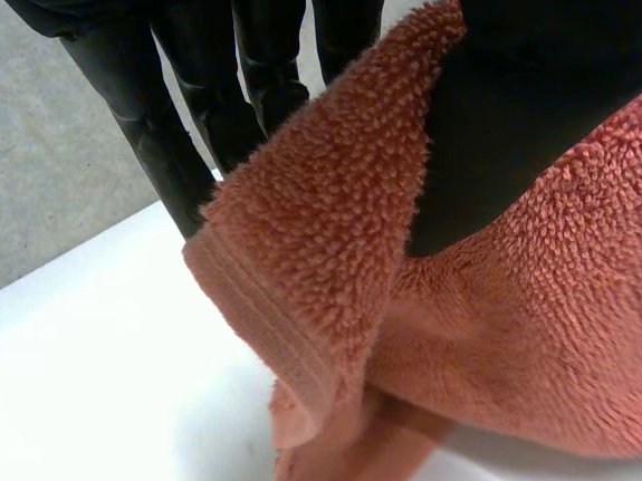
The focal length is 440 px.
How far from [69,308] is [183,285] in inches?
5.03

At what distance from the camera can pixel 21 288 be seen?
0.54m

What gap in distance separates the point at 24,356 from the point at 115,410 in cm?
14.4

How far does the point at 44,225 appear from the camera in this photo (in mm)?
590

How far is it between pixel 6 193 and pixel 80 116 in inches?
5.34

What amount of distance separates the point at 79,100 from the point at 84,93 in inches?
0.47

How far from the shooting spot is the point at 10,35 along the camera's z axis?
537mm

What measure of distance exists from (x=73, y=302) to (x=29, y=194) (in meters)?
0.20

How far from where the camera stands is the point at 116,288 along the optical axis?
47.4 cm

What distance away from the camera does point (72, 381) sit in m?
0.37

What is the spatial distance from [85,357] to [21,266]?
0.27 meters

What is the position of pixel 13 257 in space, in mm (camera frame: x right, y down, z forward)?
(-400, 22, 576)

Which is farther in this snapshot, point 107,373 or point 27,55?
point 27,55

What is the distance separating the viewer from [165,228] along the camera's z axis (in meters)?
0.57

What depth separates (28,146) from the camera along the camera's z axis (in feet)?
1.85

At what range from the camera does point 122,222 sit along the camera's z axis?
631 millimetres

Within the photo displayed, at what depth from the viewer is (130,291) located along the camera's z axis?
464mm

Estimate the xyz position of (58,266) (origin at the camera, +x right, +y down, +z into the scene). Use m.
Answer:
(-0.337, 0.033, 0.566)

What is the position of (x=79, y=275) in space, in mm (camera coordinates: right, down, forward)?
(-286, 41, 523)
